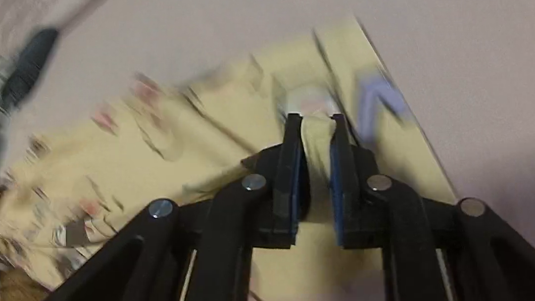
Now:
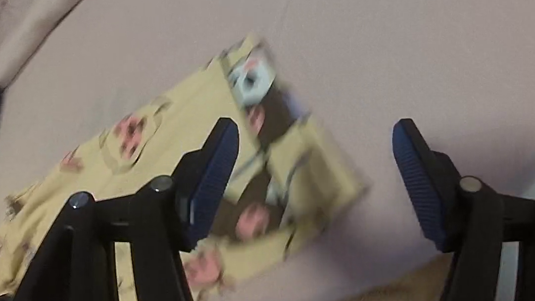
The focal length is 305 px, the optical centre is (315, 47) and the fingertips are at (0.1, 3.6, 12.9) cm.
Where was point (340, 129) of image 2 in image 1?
[435, 133]
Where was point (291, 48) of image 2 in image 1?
[392, 33]
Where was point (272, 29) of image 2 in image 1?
[371, 10]
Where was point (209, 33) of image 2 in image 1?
[297, 5]
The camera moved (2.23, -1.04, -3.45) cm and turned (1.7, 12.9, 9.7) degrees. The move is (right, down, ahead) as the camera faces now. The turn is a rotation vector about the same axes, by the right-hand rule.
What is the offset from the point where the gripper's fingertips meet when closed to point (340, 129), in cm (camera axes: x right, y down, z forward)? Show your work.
Same point in image 1: (435, 133)
Lens distortion: too large to triangulate
Depth ≈ 18.0 cm
Right of the camera ≈ 1.5 cm
Down from the camera ≈ 5.0 cm
From the fingertips = (right, down, depth) - fingertips = (1.5, 5.0, 18.0) - (0.1, 3.6, 12.9) = (1.4, 1.4, 5.1) cm
Between the fingers? no
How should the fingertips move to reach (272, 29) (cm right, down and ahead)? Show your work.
Same point in image 1: (371, 10)
Lens distortion: small
Without the rotation = (371, 10) rotated by (-1.7, -12.9, -9.7) degrees = (296, 17)
Shift in x = 296 - 272 = 24 px
Pixels from centre = 296 - 315 = -19 px
Depth = (focal length × move right - pixels from centre × move ahead) / shift = (305 × 2.23 - (-19) × (-3.45)) / 24 = (680.15 - 65.55) / 24 = 614.6 / 24 = 25.6 cm
Right of the camera = (x - centre x) × depth / focal length = (272 - 315) × 25.6 / 305 = -3.6 cm
Down from the camera = (y - centre y) × depth / focal length = (29 - 47) × 25.6 / 305 = -1.5 cm
From the fingertips = (right, down, depth) - fingertips = (-3.6, -1.5, 25.6) - (0.1, 3.6, 12.9) = (-3.7, -5.1, 12.7) cm
Between the fingers? no
